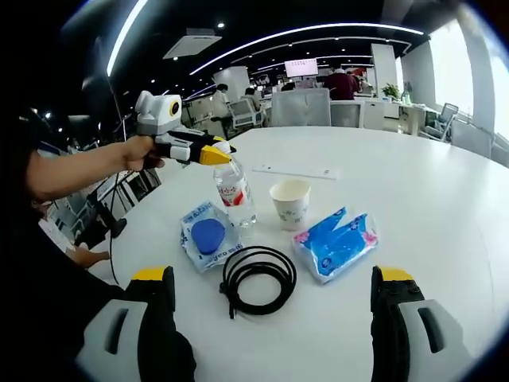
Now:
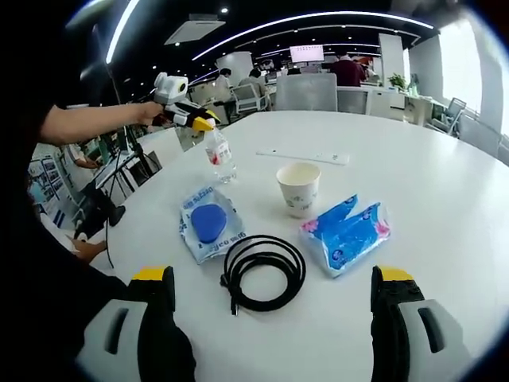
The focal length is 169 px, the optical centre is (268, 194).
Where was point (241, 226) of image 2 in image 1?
[238, 238]
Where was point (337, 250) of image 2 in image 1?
[326, 258]
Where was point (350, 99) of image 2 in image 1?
[343, 112]
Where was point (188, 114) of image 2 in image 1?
moved
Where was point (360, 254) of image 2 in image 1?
[348, 261]
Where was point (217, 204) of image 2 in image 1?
[216, 218]
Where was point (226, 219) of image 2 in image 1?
[224, 232]
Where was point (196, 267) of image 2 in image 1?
[197, 276]
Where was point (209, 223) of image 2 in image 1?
[209, 236]
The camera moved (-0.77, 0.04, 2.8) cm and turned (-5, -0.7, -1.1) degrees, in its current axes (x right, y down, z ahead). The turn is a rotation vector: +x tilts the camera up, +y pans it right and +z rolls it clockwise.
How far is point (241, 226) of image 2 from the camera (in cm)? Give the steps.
Same point in image 1: (238, 238)
Lens distortion: small
Corrected for the turn = (238, 238) rotated by (5, 0.7, 1.1) degrees = (240, 222)
Parallax in y = 222 - 226 = -4 px, too small to triangulate
Depth by eye ≈ 31.5 cm
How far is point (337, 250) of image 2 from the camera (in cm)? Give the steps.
Same point in image 1: (326, 258)
Lens distortion: too large to triangulate
Depth by eye ≈ 22.3 cm
